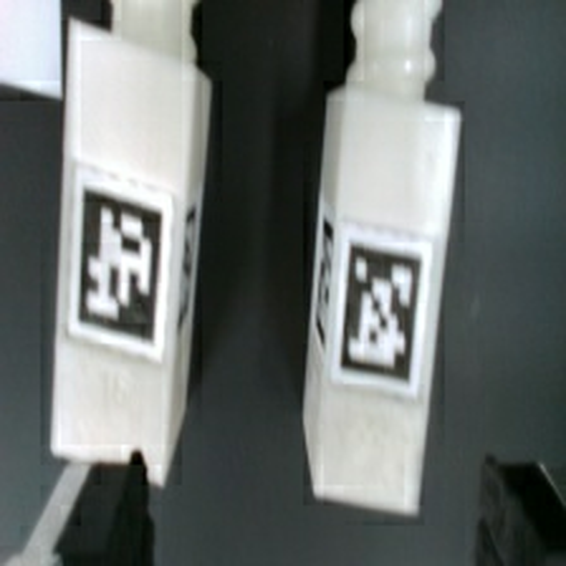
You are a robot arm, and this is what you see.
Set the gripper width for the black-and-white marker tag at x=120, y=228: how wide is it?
0.023 m

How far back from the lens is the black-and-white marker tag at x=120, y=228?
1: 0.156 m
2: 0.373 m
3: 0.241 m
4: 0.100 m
4

